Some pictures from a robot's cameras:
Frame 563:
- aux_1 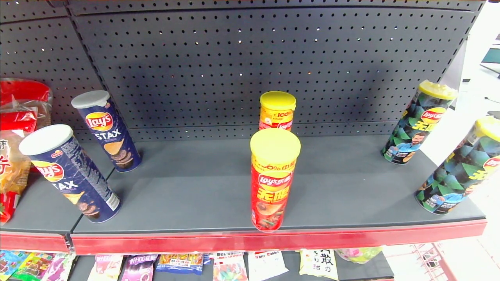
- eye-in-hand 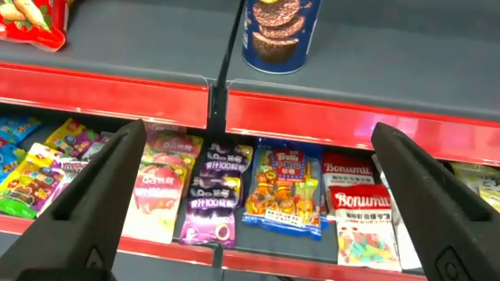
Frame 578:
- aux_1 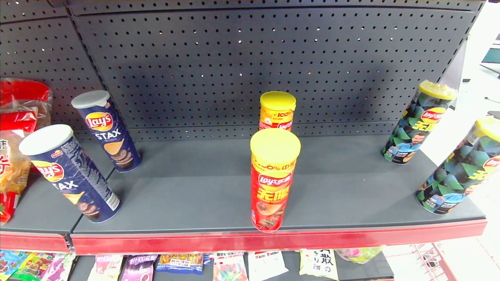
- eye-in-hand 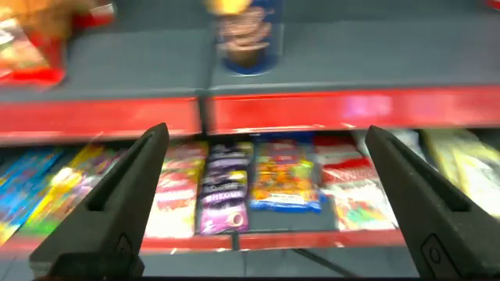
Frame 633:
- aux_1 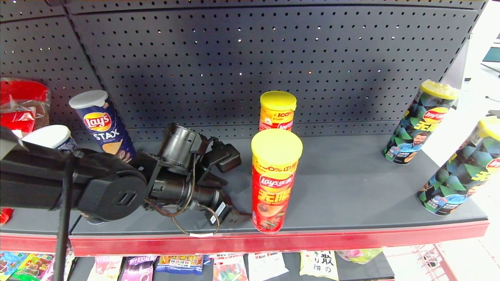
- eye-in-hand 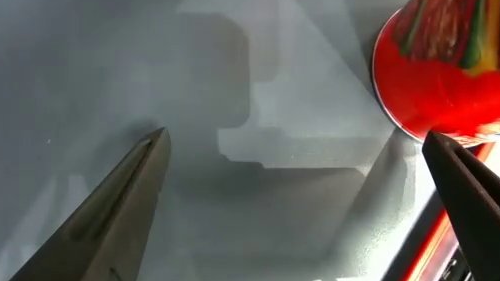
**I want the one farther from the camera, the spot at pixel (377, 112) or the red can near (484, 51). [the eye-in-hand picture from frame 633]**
The spot at pixel (377, 112).

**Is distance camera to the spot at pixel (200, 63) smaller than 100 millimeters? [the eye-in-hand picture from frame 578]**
No.

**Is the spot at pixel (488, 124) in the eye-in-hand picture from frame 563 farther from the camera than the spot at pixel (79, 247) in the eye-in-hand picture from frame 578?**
Yes.

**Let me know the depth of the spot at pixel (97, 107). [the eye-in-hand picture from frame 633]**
146 millimeters.

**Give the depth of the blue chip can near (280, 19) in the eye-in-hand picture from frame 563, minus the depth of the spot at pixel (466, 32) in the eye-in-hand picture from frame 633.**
147 millimeters.

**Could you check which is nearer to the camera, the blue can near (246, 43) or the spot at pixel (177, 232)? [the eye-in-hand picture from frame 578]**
The blue can near (246, 43).

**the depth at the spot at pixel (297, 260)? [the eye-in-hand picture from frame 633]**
134 millimeters.

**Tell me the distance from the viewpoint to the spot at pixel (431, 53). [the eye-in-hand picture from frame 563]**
324 millimeters.

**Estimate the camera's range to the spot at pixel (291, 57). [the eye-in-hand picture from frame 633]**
143 millimeters.

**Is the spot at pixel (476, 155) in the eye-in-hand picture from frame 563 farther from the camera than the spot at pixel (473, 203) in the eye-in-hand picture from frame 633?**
Yes.

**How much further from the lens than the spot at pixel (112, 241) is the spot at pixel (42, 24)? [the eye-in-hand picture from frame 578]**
220 millimeters.

